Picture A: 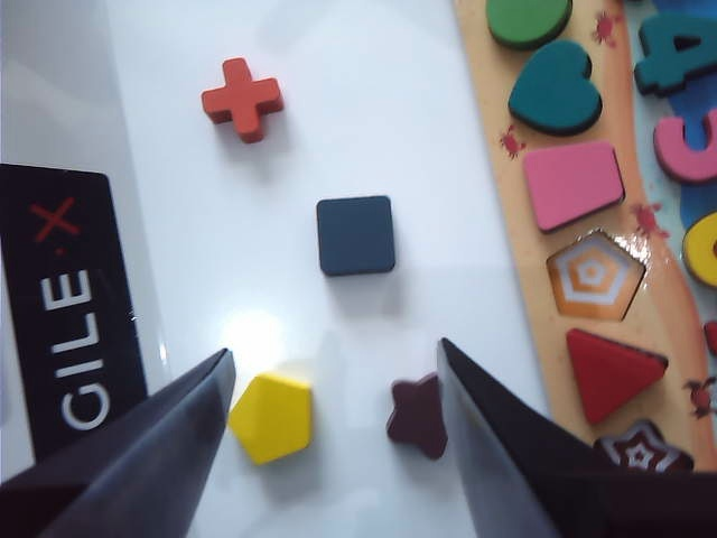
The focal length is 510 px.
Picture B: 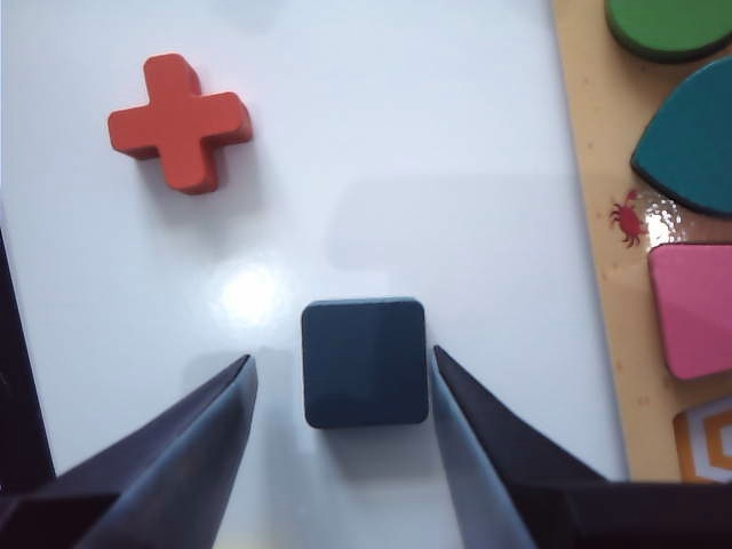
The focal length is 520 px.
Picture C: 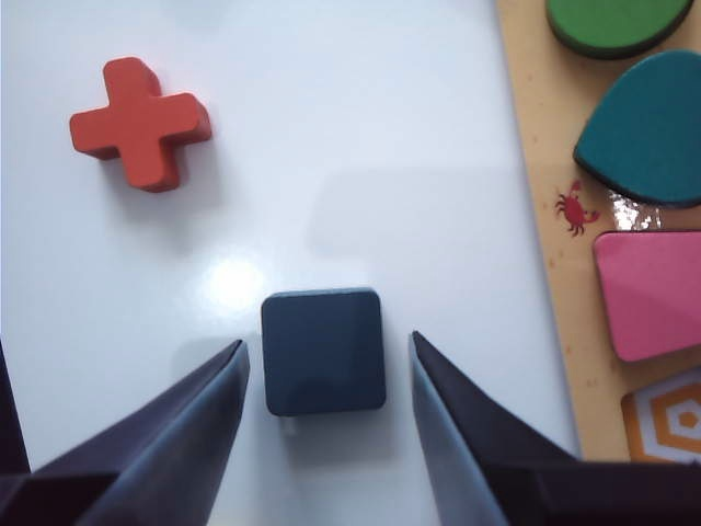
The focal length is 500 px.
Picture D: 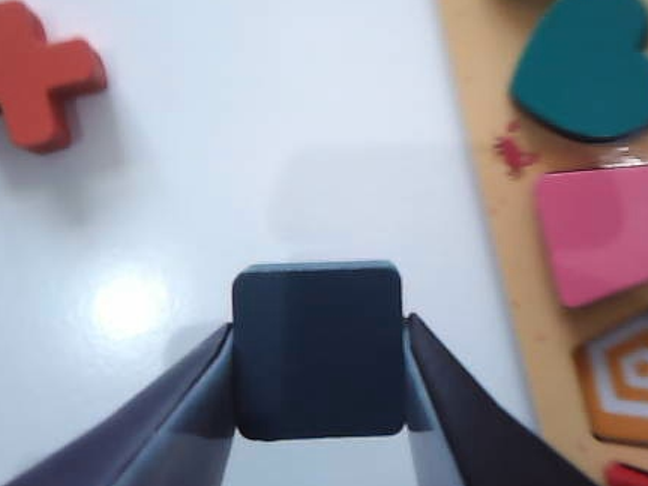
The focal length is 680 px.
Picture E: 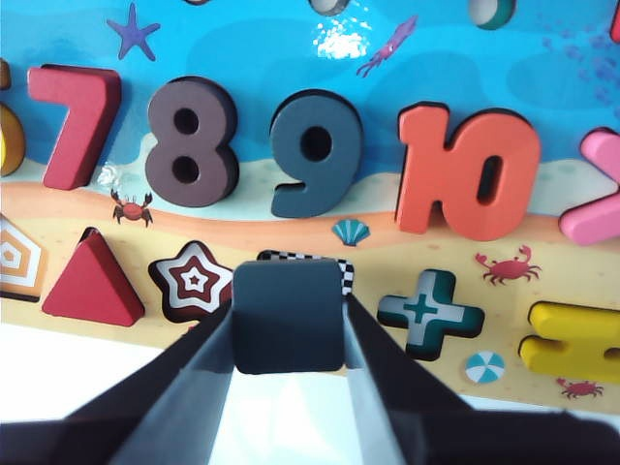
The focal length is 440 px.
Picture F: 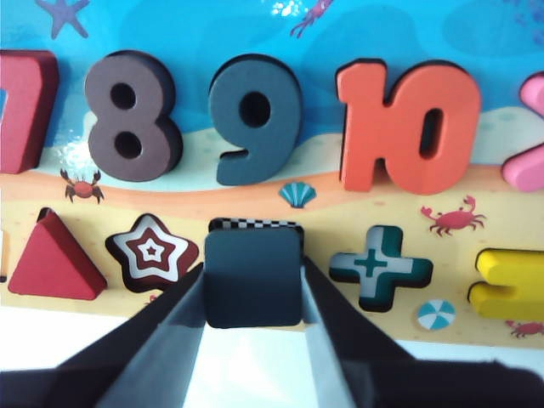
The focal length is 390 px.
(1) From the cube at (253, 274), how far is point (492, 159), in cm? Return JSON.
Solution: {"answer_cm": 8.0}
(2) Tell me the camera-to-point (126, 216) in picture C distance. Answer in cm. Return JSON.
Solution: {"answer_cm": 15.7}
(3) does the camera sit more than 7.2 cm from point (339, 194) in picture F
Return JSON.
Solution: {"answer": true}
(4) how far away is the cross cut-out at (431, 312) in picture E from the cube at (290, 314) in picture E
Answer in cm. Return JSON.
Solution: {"answer_cm": 5.6}
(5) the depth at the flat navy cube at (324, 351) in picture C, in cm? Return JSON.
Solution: {"answer_cm": 14.4}
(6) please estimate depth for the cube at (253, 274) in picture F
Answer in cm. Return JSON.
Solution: {"answer_cm": 12.0}
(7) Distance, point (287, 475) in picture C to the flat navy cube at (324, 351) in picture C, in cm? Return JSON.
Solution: {"answer_cm": 4.5}
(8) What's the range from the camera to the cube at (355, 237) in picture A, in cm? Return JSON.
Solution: {"answer_cm": 23.3}
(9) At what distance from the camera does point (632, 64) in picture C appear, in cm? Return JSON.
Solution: {"answer_cm": 14.0}
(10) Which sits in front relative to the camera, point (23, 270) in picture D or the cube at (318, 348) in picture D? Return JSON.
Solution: {"answer": "cube at (318, 348) in picture D"}
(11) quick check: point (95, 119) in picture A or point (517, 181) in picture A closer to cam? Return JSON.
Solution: {"answer": "point (517, 181) in picture A"}
